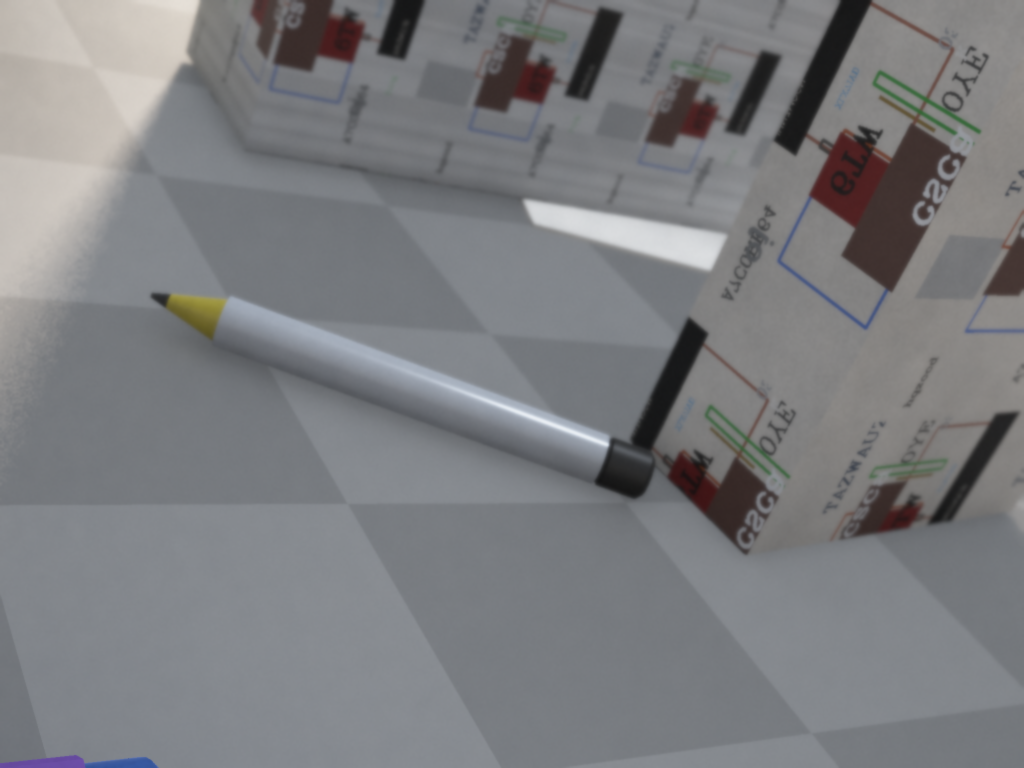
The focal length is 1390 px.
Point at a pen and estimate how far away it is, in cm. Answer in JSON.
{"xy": [416, 392], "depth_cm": 24.5}
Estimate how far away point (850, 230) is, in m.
0.232
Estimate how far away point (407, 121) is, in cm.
33.8
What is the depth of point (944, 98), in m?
0.218
